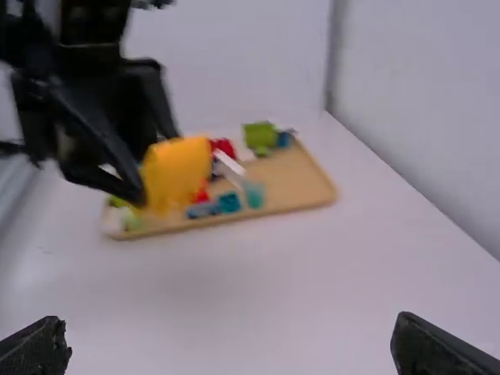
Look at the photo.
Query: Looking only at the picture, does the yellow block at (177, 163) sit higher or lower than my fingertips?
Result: Higher
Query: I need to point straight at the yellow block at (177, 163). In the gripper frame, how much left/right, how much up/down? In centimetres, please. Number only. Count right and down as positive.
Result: (-2.5, -2.2)
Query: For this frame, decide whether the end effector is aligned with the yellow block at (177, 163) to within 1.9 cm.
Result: No
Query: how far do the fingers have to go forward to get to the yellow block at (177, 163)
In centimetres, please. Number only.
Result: 8.7
